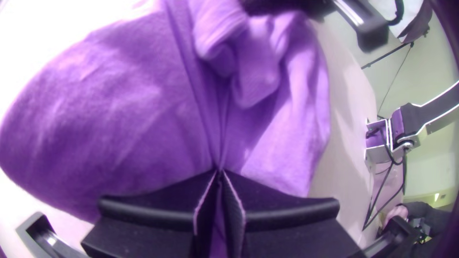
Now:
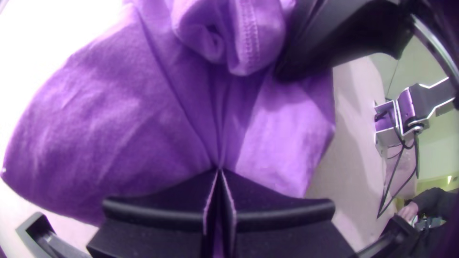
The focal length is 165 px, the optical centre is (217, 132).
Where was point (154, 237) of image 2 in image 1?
on the gripper
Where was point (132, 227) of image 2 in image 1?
on the gripper
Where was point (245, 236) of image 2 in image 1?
on the gripper
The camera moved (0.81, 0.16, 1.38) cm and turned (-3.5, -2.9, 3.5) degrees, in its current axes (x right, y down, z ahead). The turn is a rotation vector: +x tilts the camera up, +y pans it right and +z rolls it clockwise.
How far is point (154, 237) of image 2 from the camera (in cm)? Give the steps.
Same point in image 1: it moves with the camera, so can't triangulate
Estimated depth ≈ 3.4 cm
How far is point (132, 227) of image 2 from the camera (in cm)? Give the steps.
Same point in image 1: it moves with the camera, so can't triangulate
Estimated depth ≈ 3.5 cm
